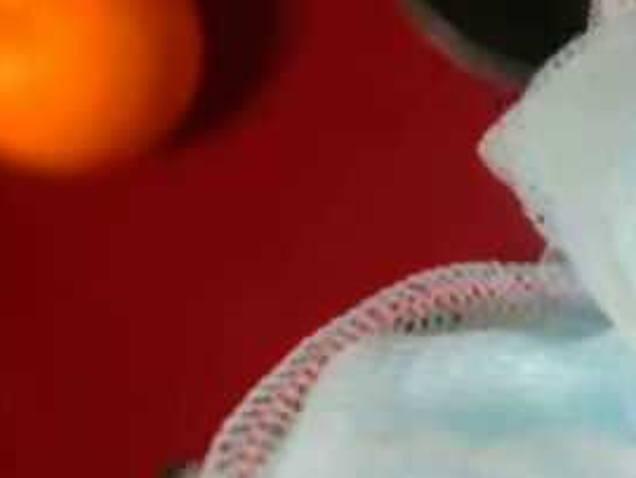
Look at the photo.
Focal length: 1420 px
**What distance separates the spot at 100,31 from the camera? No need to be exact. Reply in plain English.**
It's about 36cm away.

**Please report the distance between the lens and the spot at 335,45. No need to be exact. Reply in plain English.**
I'd say 41cm.

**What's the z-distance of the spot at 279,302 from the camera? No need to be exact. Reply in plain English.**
Around 41cm.

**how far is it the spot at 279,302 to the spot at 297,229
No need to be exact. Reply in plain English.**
Best guess: 2cm.

